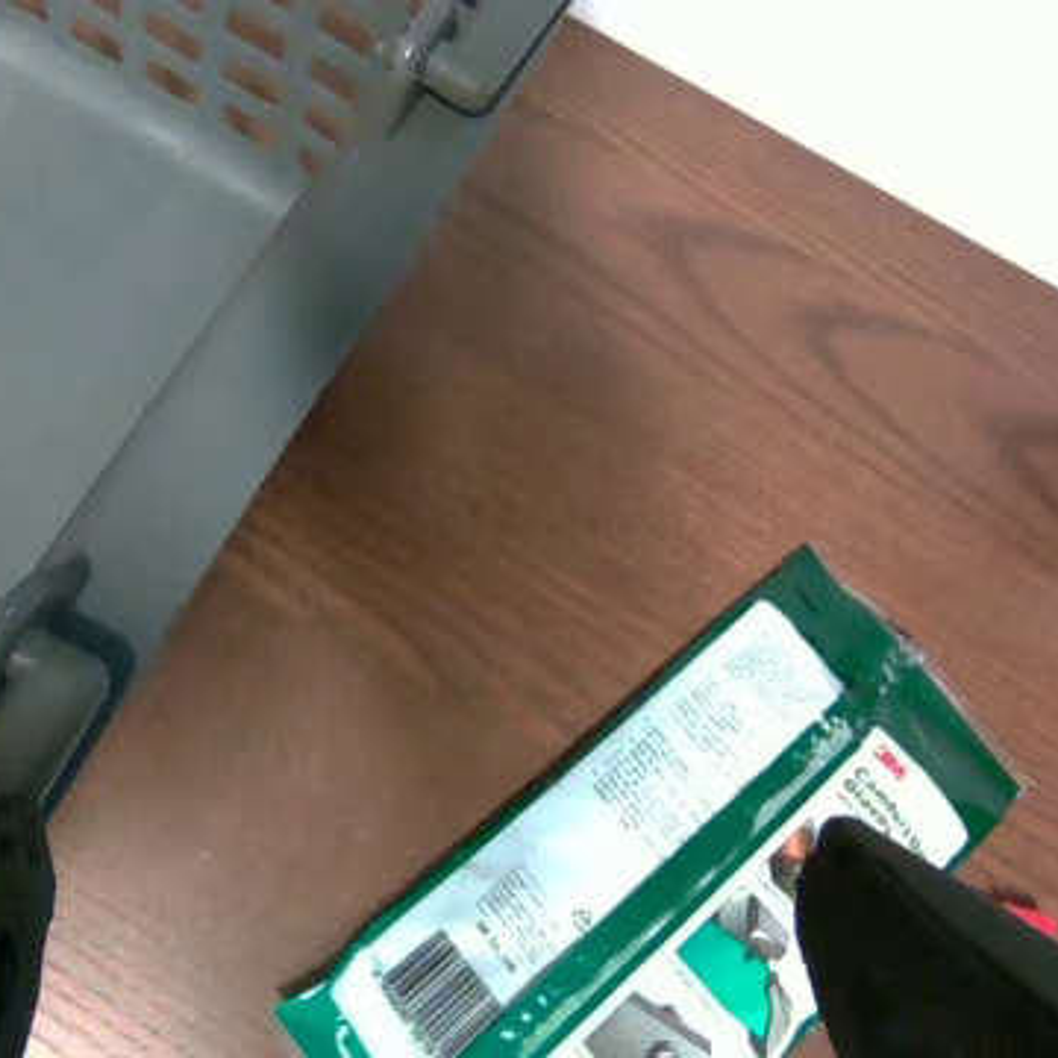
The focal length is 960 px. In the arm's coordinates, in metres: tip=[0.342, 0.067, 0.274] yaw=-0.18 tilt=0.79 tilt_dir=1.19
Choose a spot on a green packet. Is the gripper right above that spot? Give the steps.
Green packet: pixel (592, 938)
Spot straight below the gripper: (259, 847)
Gap right in the image ≈ 0.124 m
Gap up in the image ≈ -0.031 m
Image right, in the arm's axes = (cos(yaw), sin(yaw)) = (cos(-0.18), sin(-0.18)) = (0.984, -0.179)
Image up, in the arm's axes = (-sin(yaw), cos(yaw)) = (0.179, 0.984)
Move = gap right * image right + gap up * image up = 0.124 * (0.984, -0.179) + (-0.031) * (0.179, 0.984) = (0.116, -0.053) m
Target = tip + move = (0.342, 0.067) + (0.116, -0.053) = (0.458, 0.014) m
Length of the move = sqrt(0.116^2 + (-0.053)^2) = 0.128 m
Lined up (within 0.02 m)? 0.128 >= 0.02, so no
